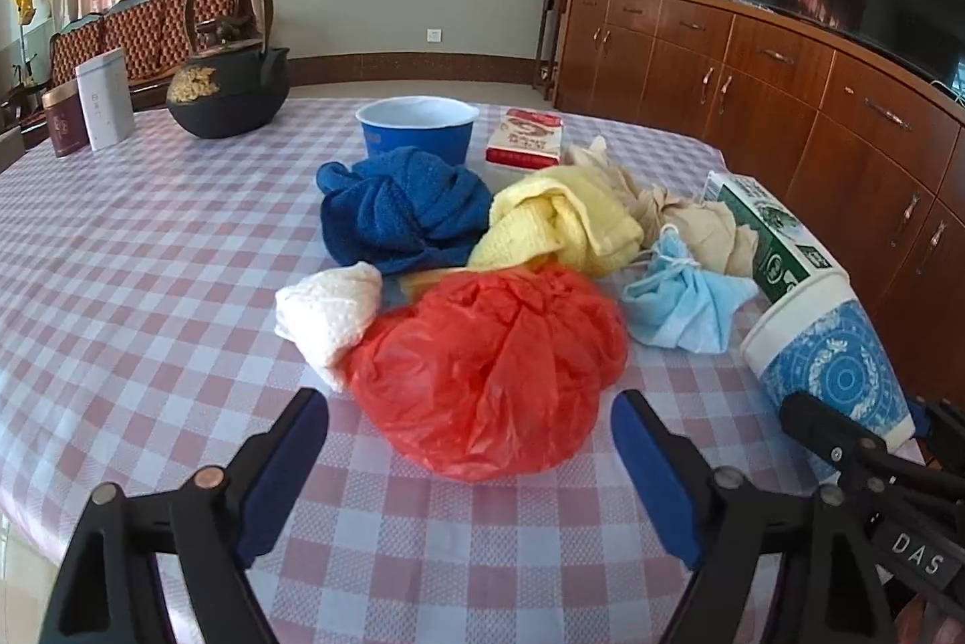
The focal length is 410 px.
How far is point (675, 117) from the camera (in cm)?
119.9
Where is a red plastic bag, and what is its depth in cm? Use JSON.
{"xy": [491, 370], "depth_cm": 11.4}
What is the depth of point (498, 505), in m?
0.12
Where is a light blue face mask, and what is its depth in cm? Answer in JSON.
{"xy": [685, 303], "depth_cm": 16.8}
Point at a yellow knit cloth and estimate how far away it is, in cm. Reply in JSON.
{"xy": [558, 223], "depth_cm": 17.3}
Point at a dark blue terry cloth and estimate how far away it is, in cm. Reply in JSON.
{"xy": [404, 210], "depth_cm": 20.1}
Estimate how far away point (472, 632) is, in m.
0.09
